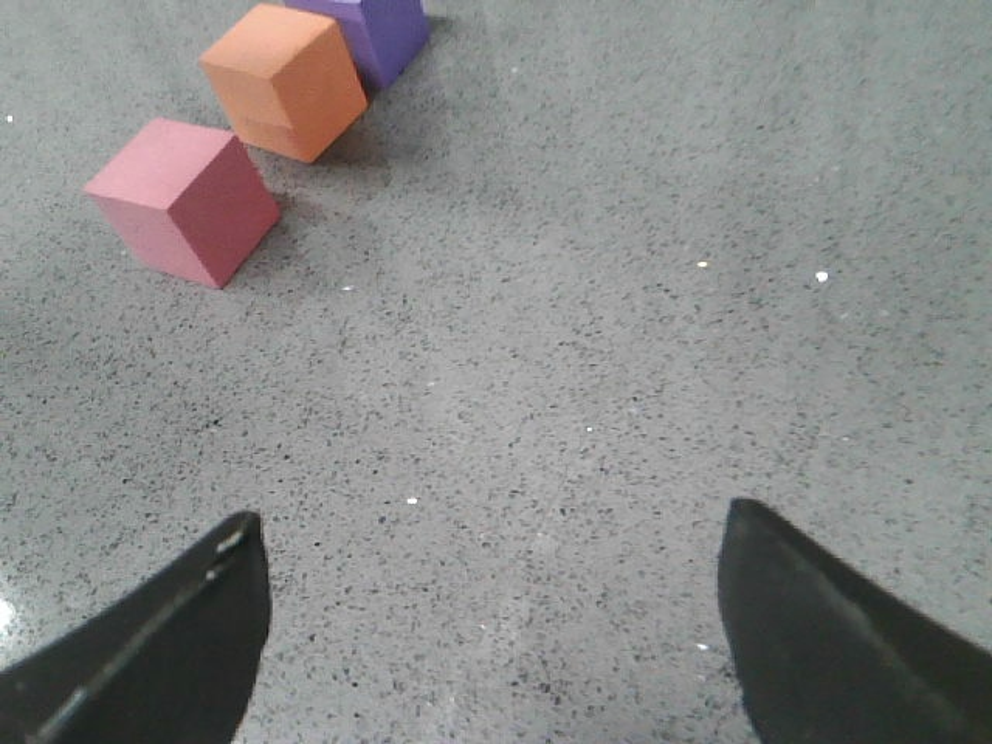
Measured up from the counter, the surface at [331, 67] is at 4 centimetres.
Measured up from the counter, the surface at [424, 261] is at 0 centimetres.
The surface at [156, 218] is 5 centimetres above the counter.
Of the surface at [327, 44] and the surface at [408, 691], the surface at [408, 691] is lower.
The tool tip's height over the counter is 18 centimetres.
